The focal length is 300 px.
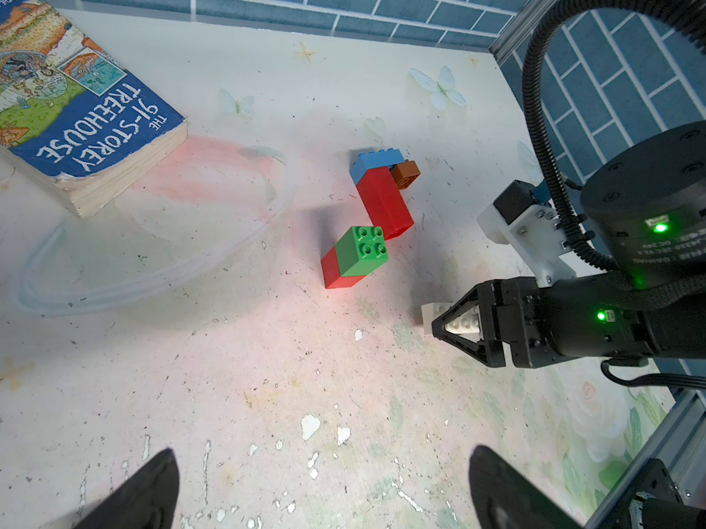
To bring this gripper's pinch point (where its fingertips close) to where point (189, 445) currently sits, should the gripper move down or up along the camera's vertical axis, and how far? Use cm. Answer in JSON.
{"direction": "down", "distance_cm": 8.0}

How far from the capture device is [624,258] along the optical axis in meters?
0.17

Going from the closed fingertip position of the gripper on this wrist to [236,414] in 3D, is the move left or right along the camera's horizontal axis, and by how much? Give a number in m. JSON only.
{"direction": "left", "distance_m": 0.092}

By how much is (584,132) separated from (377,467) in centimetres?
69.8

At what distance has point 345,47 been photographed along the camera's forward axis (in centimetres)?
47.0

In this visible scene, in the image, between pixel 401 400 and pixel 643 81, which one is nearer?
pixel 401 400

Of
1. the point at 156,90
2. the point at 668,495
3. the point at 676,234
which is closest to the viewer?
the point at 676,234

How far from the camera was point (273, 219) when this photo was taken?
320 millimetres

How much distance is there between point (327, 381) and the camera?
28.7 cm

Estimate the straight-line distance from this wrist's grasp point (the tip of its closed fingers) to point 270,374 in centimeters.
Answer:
19.1

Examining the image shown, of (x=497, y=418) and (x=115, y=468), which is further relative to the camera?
(x=497, y=418)

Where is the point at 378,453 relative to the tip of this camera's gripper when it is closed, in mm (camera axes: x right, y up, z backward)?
(34, -119, -195)

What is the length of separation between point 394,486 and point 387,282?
197 mm

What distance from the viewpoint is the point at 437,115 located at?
518mm

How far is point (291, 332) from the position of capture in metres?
0.29

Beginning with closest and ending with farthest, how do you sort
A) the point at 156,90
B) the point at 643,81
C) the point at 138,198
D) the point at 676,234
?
1. the point at 676,234
2. the point at 138,198
3. the point at 156,90
4. the point at 643,81

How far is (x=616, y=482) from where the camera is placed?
1.408 feet

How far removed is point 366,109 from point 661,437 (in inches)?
26.01

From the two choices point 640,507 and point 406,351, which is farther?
point 640,507

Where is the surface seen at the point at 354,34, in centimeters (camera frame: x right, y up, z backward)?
(0.0, 35.8, -52.1)

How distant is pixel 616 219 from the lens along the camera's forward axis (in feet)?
0.53

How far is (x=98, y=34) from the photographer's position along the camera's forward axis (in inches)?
11.78

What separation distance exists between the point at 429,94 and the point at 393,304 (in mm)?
361

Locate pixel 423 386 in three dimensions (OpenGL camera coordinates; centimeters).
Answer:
(7.7, -12.9, -33.5)

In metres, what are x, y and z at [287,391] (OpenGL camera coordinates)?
(-0.063, -0.112, -0.267)

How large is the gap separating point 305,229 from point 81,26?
299 millimetres

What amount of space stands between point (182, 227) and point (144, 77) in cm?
16.7
